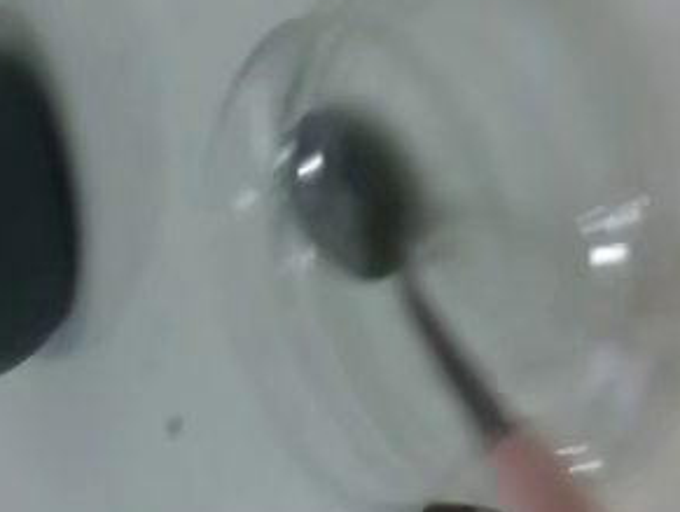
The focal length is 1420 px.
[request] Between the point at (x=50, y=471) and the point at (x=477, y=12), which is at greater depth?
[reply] The point at (x=50, y=471).
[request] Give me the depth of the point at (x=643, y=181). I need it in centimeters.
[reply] 18.9 cm.
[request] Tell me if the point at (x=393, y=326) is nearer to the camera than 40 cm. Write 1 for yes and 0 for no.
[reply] 1
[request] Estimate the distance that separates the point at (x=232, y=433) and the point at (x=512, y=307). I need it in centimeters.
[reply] 10.1 cm.
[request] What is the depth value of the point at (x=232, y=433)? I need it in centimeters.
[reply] 29.9 cm.
